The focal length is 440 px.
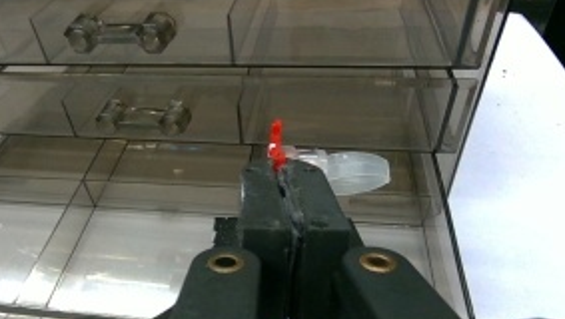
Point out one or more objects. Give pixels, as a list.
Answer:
- moulded clear dumbbell-shaped handle [122, 30]

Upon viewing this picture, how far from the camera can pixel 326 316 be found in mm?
79

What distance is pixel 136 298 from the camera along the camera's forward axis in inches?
6.32

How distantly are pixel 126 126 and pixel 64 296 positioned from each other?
2.79 inches

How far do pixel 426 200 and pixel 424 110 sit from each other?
0.160 feet

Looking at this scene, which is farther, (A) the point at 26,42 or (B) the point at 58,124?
(B) the point at 58,124

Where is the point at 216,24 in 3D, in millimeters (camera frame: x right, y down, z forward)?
(-22, -44, 140)

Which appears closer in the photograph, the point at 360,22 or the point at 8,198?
the point at 360,22

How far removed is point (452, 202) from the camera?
19.9cm

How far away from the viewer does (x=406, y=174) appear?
0.671ft

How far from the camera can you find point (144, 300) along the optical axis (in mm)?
160

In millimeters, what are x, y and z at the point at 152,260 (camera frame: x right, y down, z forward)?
(-53, 41, 173)

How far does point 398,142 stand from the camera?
0.533 feet

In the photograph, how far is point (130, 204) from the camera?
0.645 feet

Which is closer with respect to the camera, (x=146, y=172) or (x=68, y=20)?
(x=68, y=20)

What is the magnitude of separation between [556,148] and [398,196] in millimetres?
90

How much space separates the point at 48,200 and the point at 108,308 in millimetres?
73

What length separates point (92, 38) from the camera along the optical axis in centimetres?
14.0
